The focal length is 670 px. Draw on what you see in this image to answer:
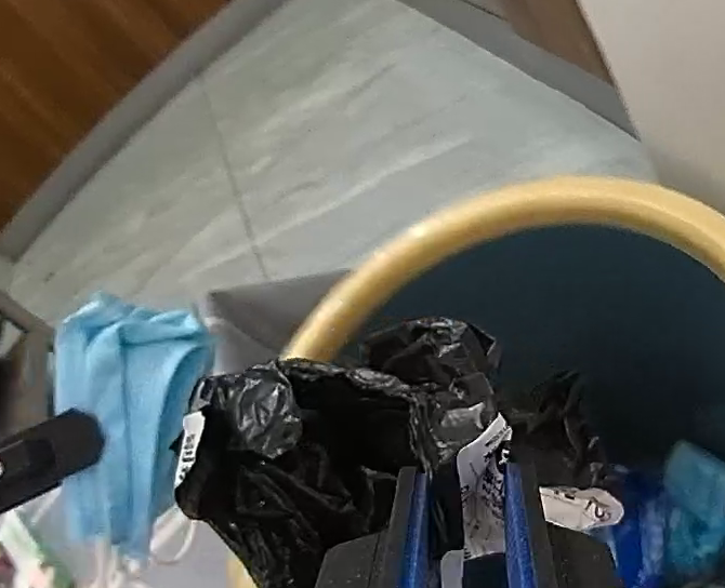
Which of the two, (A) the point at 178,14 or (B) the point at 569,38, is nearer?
(B) the point at 569,38

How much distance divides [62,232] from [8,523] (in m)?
1.297

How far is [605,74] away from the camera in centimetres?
55.7

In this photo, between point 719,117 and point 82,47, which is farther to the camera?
point 82,47

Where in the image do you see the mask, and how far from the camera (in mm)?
(121, 388), 197 mm

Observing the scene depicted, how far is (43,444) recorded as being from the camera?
18.0 centimetres

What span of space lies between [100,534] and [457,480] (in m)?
0.138

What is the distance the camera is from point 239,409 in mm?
156

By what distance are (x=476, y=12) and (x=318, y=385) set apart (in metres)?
0.775

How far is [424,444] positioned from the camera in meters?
0.127

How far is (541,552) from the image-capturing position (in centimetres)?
8.6

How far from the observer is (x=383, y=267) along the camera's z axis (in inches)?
13.22

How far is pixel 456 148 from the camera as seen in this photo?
2.681 feet

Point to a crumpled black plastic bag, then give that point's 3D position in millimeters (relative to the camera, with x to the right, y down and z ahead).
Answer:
(305, 442), at (-14, 35, 154)

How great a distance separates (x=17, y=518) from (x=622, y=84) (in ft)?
1.713

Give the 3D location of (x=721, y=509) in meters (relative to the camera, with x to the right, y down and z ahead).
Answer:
(0.225, 0.138, 0.363)

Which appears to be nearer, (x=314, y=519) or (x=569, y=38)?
(x=314, y=519)

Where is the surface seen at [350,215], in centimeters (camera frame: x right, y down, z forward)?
(-1.7, -10.2, 86.8)

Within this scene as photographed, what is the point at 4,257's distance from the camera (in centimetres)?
175.5
